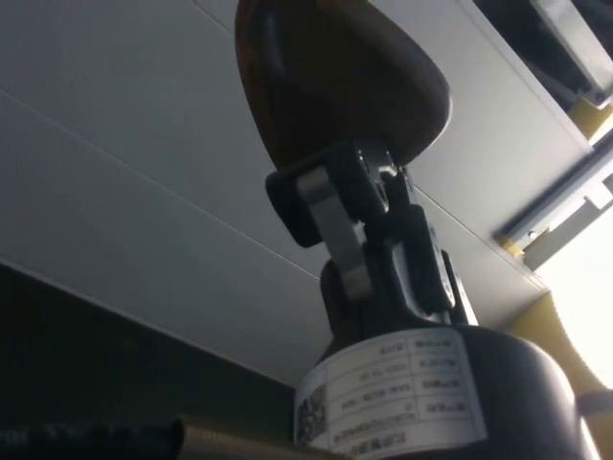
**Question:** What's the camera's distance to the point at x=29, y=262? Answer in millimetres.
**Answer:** around 1511 mm

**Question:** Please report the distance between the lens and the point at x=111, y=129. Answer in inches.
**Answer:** around 52.9 in

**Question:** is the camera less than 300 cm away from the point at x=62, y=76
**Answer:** yep

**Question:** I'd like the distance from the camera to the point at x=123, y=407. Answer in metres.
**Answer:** around 1.525 m

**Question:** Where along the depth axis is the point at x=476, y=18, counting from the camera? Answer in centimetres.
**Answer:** around 137.2 cm

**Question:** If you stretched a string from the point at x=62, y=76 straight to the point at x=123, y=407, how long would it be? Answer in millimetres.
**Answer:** around 832 mm

